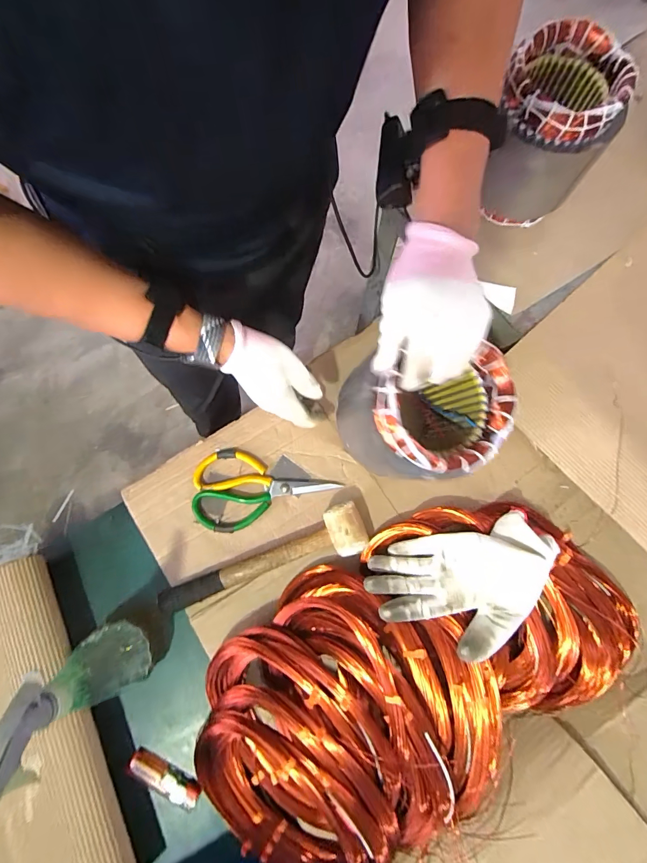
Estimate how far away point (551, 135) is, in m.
0.409
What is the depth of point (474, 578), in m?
0.397
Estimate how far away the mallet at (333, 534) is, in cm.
45.1
